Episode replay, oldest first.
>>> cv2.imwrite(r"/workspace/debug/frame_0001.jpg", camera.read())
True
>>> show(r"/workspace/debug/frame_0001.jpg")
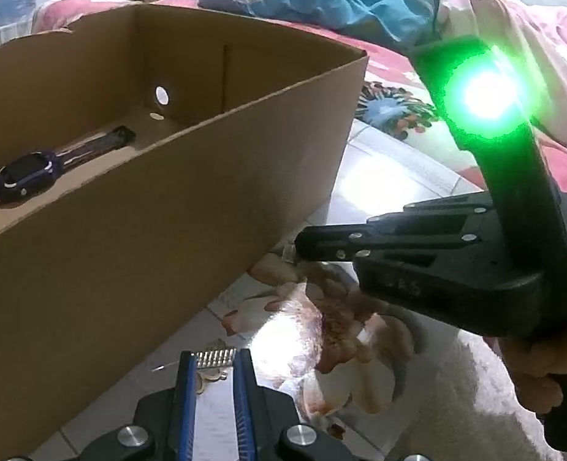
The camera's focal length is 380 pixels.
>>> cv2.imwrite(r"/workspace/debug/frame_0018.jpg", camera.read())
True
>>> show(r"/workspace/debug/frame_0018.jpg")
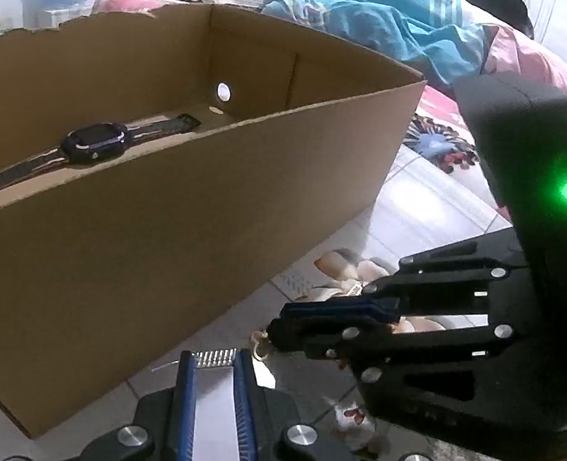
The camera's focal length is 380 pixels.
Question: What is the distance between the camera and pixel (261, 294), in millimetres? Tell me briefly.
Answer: The camera is 211 mm from pixel (261, 294).

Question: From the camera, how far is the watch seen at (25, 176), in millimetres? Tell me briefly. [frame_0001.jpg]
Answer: Maybe 229 mm.

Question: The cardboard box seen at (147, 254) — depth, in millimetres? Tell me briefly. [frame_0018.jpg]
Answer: Somewhere near 110 mm.

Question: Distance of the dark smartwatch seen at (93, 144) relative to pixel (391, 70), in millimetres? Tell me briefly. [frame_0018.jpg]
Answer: Roughly 232 mm in a straight line.

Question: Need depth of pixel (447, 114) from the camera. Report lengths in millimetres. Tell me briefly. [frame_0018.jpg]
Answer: That's 519 mm.

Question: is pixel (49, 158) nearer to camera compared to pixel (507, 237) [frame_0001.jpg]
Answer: No

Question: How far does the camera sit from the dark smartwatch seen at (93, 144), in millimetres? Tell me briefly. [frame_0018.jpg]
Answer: I'd say 256 mm.

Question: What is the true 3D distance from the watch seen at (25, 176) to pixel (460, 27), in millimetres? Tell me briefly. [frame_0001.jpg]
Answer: roughly 675 mm

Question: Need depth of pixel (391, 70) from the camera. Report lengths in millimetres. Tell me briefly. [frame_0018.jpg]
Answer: Estimated at 259 mm.

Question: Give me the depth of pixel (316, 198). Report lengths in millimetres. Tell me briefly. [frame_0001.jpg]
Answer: I'd estimate 253 mm.

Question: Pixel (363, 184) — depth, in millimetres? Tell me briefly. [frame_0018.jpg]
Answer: That's 254 mm.

